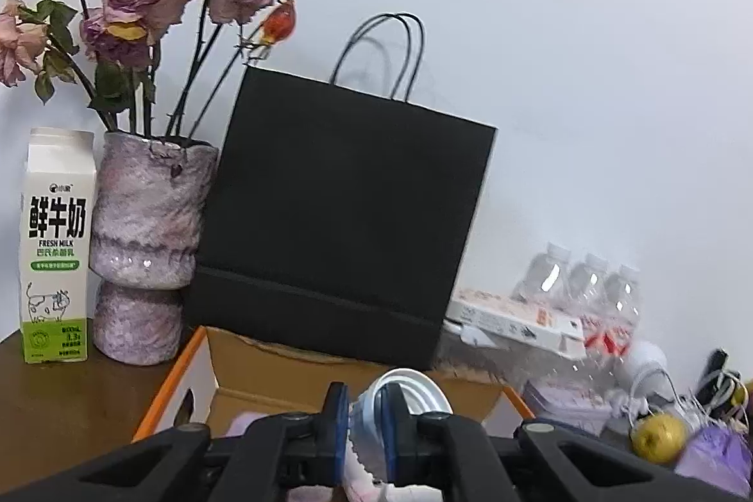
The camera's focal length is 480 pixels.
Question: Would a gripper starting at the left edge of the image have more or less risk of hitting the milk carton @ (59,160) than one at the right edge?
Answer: more

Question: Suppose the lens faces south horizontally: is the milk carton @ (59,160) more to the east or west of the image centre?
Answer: east

